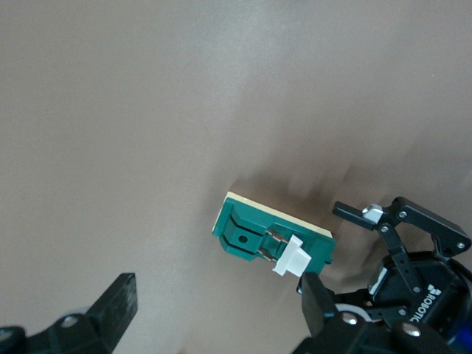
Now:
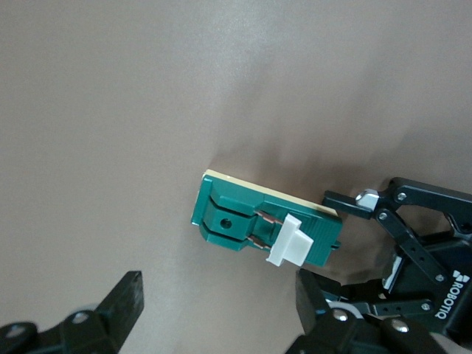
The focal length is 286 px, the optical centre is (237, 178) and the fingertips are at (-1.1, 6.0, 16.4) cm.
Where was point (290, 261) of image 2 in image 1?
[291, 272]
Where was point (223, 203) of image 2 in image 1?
[242, 223]
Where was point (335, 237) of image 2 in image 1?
[329, 254]
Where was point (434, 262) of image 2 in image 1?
[415, 275]
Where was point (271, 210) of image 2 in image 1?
[279, 230]
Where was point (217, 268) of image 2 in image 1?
[229, 271]
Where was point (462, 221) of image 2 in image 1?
[445, 246]
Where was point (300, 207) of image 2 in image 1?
[303, 229]
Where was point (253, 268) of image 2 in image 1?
[260, 273]
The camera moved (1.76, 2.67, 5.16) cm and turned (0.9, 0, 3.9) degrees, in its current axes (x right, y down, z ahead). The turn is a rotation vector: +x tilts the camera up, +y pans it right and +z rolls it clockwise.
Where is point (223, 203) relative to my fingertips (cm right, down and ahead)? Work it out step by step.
Match in image 1: (242, 223)
Lens distortion: small
Corrected for the turn = (242, 223) rotated by (-0.9, 0, -3.9) degrees = (245, 227)
Parallax in y = 227 - 203 = 24 px
Pixels from centre = 227 - 178 = 49 px
Depth = (focal length × move down - pixels from centre × move ahead) / parallax = (286 × 2.67 - 49 × 5.16) / 24 = (763.62 - 252.84) / 24 = 510.78 / 24 = 21.3 cm
Right of the camera = (x - centre x) × depth / focal length = (223 - 237) × 21.3 / 286 = -1.0 cm
Down from the camera = (y - centre y) × depth / focal length = (203 - 178) × 21.3 / 286 = 1.9 cm
From the fingertips = (right, down, depth) - fingertips = (-1.0, 1.9, 21.3) - (-1.1, 6.0, 16.4) = (0.1, -4.1, 4.9) cm
Between the fingers? no
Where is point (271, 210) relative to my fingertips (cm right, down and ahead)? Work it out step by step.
Match in image 1: (279, 230)
Lens distortion: small
Corrected for the turn = (279, 230) rotated by (-0.9, 0, -3.9) degrees = (283, 232)
Parallax in y = 232 - 210 = 22 px
Pixels from centre = 232 - 178 = 54 px
Depth = (focal length × move down - pixels from centre × move ahead) / parallax = (286 × 2.67 - 54 × 5.16) / 22 = (763.62 - 278.64) / 22 = 484.98 / 22 = 22.0 cm
Right of the camera = (x - centre x) × depth / focal length = (271 - 237) × 22.0 / 286 = 2.6 cm
Down from the camera = (y - centre y) × depth / focal length = (210 - 178) × 22.0 / 286 = 2.5 cm
From the fingertips = (right, down, depth) - fingertips = (2.6, 2.5, 22.0) - (-1.1, 6.0, 16.4) = (3.7, -3.5, 5.6) cm
Between the fingers? no
